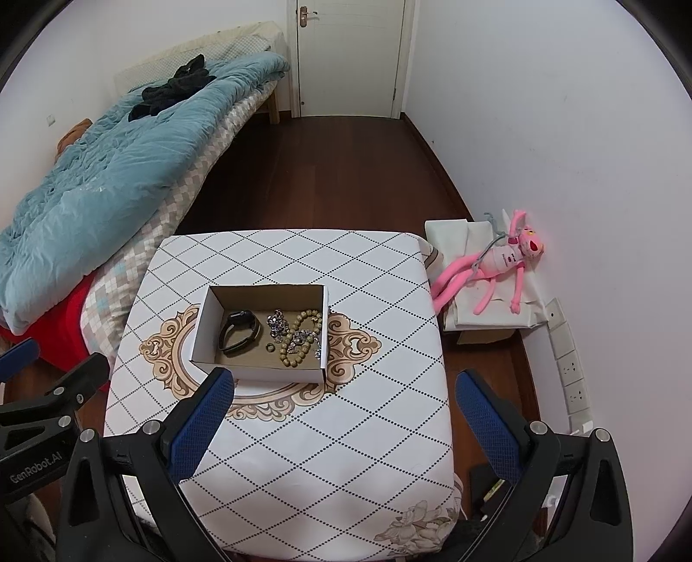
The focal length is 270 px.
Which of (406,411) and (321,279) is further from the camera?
(321,279)

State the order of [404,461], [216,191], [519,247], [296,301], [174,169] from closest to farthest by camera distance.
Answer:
[404,461], [296,301], [174,169], [519,247], [216,191]

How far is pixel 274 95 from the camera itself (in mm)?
1593

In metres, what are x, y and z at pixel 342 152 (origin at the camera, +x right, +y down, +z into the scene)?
(-0.012, -0.895, 1.525)

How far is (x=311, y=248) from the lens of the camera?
487 millimetres

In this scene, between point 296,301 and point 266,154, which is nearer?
point 296,301

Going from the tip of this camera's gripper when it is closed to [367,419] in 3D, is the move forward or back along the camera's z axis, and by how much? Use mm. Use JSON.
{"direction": "forward", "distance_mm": 201}

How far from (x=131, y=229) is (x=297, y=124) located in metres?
1.808

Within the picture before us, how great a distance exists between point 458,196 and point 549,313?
79.0 centimetres

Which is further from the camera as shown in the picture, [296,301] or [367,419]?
[296,301]

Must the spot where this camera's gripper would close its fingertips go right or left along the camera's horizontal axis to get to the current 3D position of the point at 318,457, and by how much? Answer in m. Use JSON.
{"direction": "left", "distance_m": 0.035}

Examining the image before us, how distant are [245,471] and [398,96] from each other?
2438 mm

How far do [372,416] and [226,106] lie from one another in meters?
1.224

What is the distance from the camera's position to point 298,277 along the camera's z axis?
451 millimetres

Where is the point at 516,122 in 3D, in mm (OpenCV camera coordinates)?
(601, -596, 640)

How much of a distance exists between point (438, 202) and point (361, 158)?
558 mm

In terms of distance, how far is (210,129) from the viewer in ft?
2.325

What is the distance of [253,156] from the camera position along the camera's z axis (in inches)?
58.74

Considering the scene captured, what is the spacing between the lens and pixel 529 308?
2.301ft

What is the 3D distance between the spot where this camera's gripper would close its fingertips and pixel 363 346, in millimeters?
263

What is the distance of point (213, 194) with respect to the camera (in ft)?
4.167

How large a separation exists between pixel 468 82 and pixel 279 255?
120.9cm

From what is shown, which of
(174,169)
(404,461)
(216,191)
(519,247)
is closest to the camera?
(404,461)

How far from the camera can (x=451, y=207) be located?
127.5 cm

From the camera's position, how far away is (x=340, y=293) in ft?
1.433

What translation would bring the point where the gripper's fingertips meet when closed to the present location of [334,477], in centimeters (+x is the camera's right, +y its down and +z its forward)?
(-1.4, 20.1, 15.6)

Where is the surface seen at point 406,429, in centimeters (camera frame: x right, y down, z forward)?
(8.4, 18.4, 32.2)
